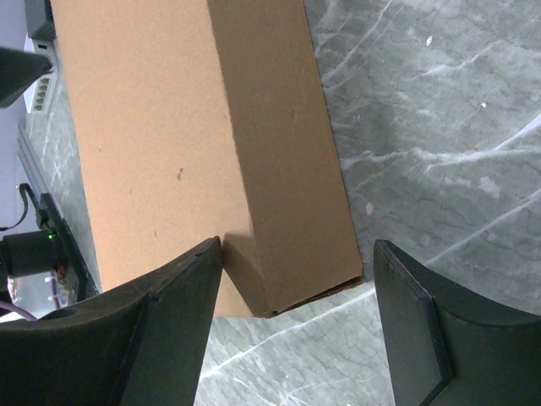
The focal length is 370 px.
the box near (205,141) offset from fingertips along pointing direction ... 0.032 m
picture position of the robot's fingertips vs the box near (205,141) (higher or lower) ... lower
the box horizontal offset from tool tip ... left 0.038 m
